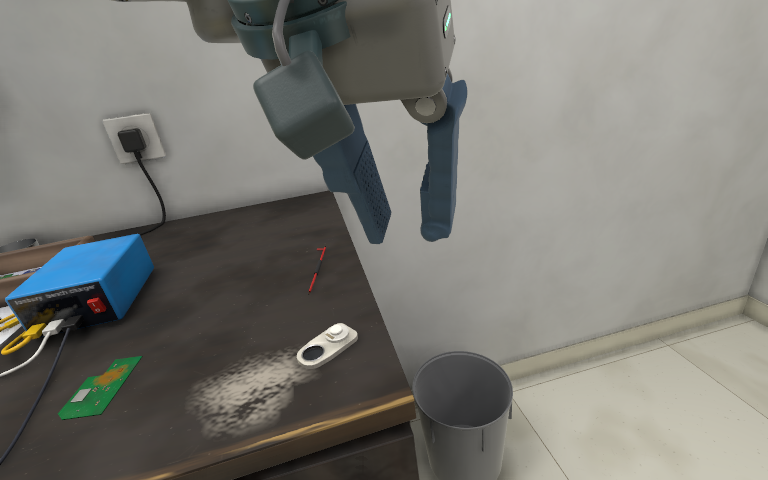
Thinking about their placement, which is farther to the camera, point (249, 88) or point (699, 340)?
point (699, 340)

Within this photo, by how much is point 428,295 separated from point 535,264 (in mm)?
325

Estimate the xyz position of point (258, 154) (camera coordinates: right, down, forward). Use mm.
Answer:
(-262, -179, 807)

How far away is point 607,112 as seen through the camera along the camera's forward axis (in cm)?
96.0

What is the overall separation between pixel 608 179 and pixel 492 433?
0.722 m

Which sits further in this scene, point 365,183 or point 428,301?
point 428,301

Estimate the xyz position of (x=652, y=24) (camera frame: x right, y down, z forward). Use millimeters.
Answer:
(622, -499, 894)

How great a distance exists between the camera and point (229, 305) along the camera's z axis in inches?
19.27

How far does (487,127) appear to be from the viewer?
0.902 m

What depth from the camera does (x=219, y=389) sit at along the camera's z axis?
0.362 metres

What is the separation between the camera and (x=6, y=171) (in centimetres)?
71.6

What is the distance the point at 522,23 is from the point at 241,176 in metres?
0.682

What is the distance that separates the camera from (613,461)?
1003 mm

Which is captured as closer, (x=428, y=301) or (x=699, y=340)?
(x=428, y=301)

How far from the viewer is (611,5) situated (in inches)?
33.60

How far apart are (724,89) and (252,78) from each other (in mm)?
1181

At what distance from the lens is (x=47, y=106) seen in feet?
2.265

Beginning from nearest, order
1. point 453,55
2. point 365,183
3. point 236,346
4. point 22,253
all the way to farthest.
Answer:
point 365,183, point 236,346, point 22,253, point 453,55

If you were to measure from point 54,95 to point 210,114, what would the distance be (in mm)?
256

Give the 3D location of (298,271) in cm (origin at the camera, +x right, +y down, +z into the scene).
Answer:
(-12.1, 4.5, 54.7)

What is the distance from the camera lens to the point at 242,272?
56.4cm

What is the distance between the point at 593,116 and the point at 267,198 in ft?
2.659

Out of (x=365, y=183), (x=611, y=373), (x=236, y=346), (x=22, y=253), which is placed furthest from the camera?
(x=611, y=373)
